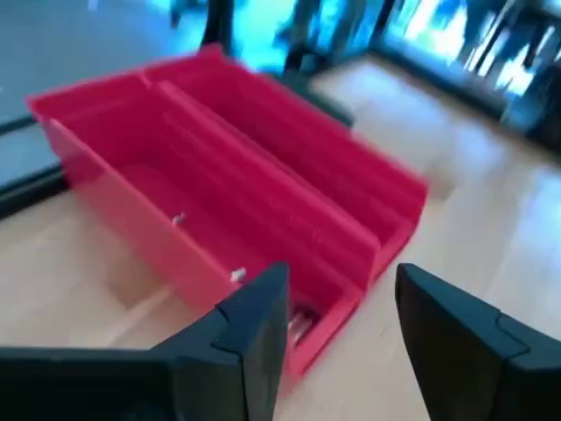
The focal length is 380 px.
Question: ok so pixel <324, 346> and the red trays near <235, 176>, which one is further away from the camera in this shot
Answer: red trays near <235, 176>

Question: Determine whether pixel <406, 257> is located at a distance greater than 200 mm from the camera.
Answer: Yes

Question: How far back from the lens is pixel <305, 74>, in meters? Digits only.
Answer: 0.631

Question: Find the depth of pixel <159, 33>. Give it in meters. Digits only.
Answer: 2.377

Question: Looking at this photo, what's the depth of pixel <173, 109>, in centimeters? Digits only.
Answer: 35.7

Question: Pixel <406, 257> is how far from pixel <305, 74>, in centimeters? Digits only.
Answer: 37.2

